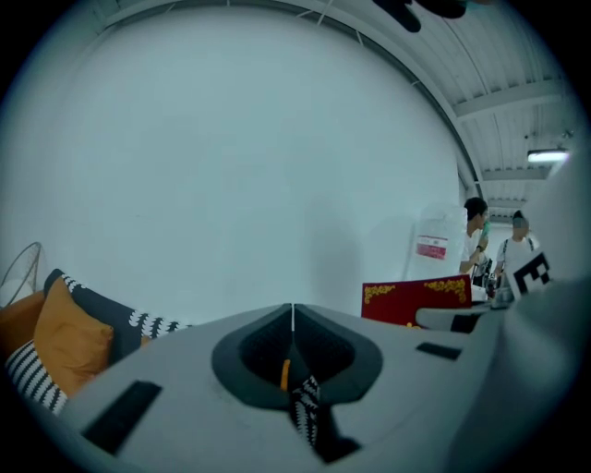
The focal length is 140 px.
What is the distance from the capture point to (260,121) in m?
0.396

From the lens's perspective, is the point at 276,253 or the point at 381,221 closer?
the point at 276,253

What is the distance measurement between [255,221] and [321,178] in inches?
11.02

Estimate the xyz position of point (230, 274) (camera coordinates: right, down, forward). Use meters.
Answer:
(-0.212, 0.125, 0.422)

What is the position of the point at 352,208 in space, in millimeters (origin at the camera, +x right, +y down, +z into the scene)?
(227, -113, 530)

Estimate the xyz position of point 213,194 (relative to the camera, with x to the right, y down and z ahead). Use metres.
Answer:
(-0.251, -0.129, 0.384)

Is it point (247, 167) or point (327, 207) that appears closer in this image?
point (247, 167)

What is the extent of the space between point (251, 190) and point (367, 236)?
1.621 feet

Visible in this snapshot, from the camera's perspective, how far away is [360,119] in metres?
0.510

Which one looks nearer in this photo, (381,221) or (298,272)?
(298,272)

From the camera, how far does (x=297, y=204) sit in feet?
1.526

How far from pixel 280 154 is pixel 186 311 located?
2.092 ft

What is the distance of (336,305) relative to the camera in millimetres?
554

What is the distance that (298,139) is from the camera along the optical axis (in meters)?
0.442

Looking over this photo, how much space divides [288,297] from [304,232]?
24.3 cm

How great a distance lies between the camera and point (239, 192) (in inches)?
16.02

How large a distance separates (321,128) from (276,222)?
0.409 m

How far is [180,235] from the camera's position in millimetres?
364

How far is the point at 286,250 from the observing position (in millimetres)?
469

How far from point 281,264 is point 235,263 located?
152 millimetres

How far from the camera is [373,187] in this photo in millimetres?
555
